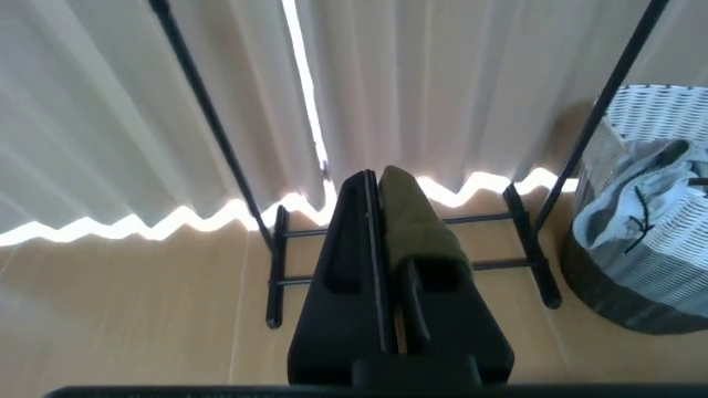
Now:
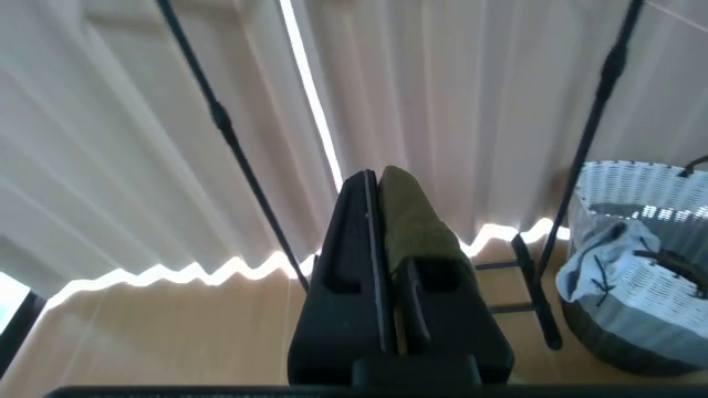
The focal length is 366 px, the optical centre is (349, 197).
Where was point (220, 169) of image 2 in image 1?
[156, 82]
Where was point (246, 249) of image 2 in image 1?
[196, 197]
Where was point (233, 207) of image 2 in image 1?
[177, 137]
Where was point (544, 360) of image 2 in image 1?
[542, 320]
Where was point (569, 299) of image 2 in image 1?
[588, 245]
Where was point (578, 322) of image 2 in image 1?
[581, 277]
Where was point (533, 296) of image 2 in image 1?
[528, 252]
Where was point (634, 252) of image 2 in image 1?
[689, 180]
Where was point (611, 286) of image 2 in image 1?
[650, 226]
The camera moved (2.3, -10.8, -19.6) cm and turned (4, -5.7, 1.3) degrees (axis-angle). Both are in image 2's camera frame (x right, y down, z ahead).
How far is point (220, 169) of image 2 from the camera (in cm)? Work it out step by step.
Same point in image 1: (156, 82)
Lens distortion: small
With the camera's turn undone = (156, 82) rotated by (-4, 5.7, -1.3) degrees = (201, 118)
Disparity in y = 118 - 169 = -51 px
Pixels from centre = 118 - 197 = -79 px
Depth = (focal length · move down - pixels from centre · move ahead) / disparity = (366 · (-10.8) - (-79) · (-19.6)) / (-51) = (-3952.8 - 1548.4) / (-51) = -5501.2 / (-51) = 107.9 cm
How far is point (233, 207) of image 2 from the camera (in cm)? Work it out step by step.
Same point in image 1: (177, 137)
Lens distortion: small
With the camera's turn undone = (177, 137) rotated by (-4, 5.7, -1.3) degrees = (220, 168)
Disparity in y = 168 - 207 = -39 px
Pixels from centre = 168 - 197 = -29 px
Depth = (focal length · move down - pixels from centre · move ahead) / disparity = (366 · (-10.8) - (-29) · (-19.6)) / (-39) = (-3952.8 - 568.4) / (-39) = -4521.2 / (-39) = 115.9 cm
